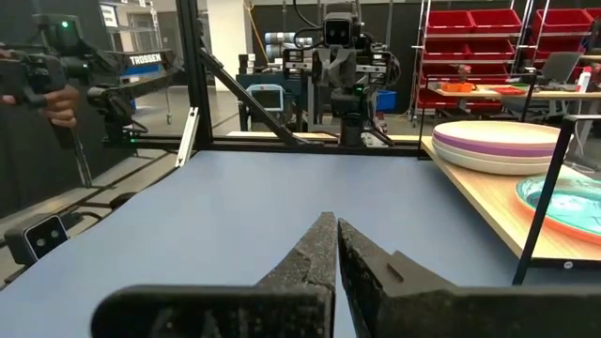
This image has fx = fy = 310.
Pick the nearer of the point at (231, 257) and the point at (474, 91).
Answer: point at (231, 257)
Which one is closer up, the point at (151, 191) or the point at (421, 34)?
Answer: point at (151, 191)
From the camera's point of view, which is nearer: the point at (575, 78) or the point at (254, 227)?
Answer: point at (254, 227)
At what distance from the camera does the point at (429, 95) appear (cm)? Leave out the unit.
Answer: 333
Distance of the point at (151, 191) relative to the point at (421, 34) (cm)? Leave out the unit.
Answer: 419
